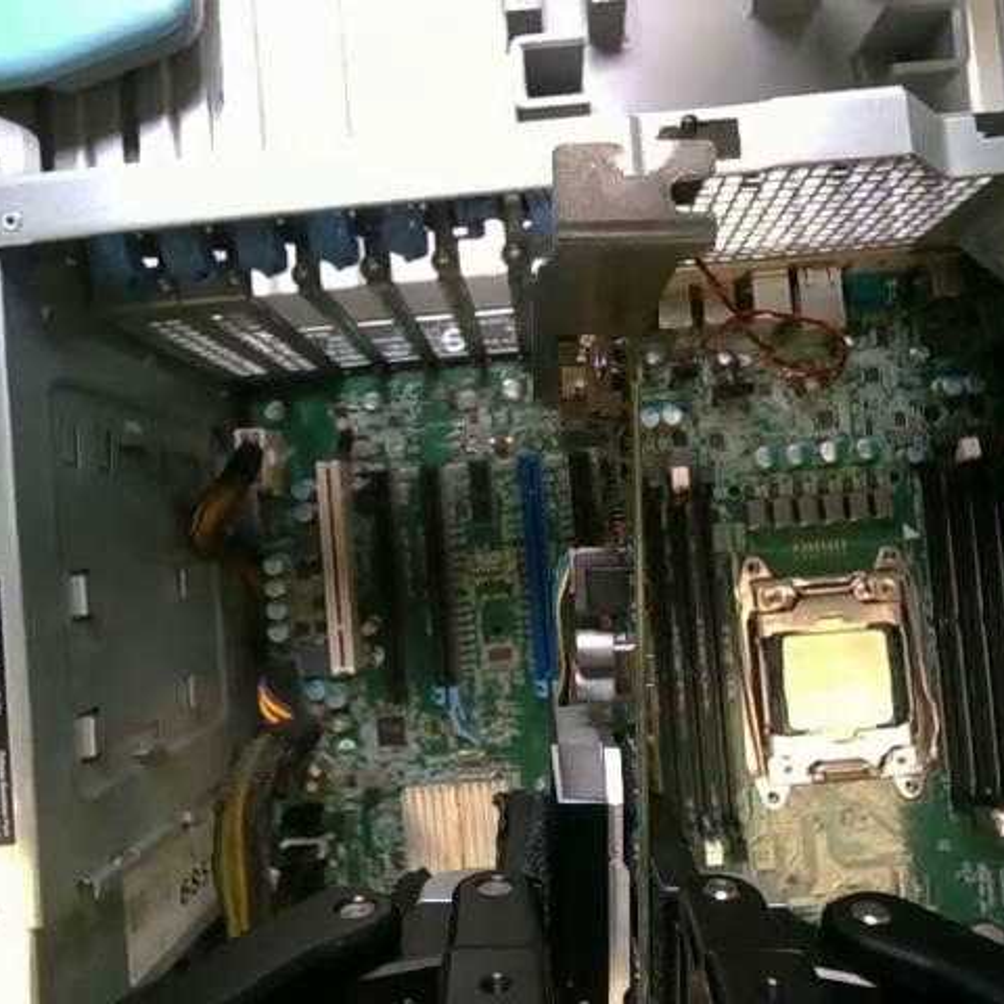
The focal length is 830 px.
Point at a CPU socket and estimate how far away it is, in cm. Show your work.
Pixel: (839, 699)
Opposite edges: (831, 577), (844, 779)
Span in pixels = sqrt((844 - 831)^2 + (779 - 577)^2) = 202 px
Physical span ≈ 8.2 cm
Depth = focal length * physical span / span in pixels = 830 * 8.2 / 202 = 33.7 cm
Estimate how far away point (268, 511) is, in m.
0.347
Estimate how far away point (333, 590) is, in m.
0.333
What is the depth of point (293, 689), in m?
0.339
